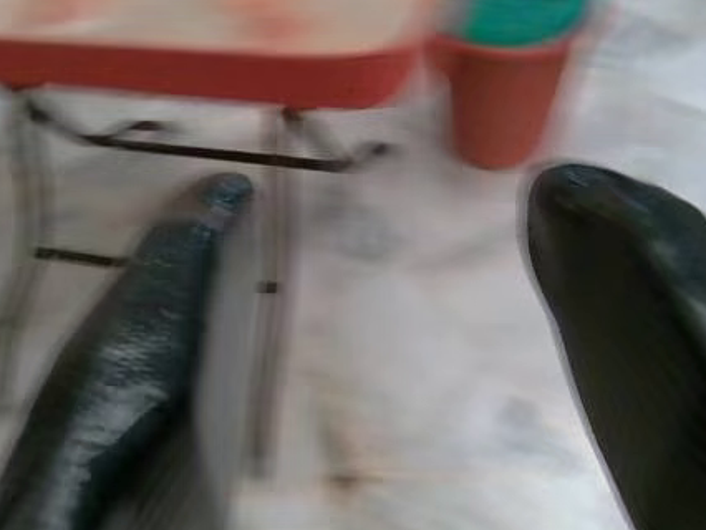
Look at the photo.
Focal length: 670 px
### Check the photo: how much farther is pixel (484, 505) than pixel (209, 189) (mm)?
I'd say 755 millimetres.

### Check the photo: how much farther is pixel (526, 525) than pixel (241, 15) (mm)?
I'd say 575 millimetres.

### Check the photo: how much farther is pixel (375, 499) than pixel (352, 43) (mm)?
I'd say 620 millimetres.

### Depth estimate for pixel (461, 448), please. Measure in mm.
Approximately 886 millimetres.

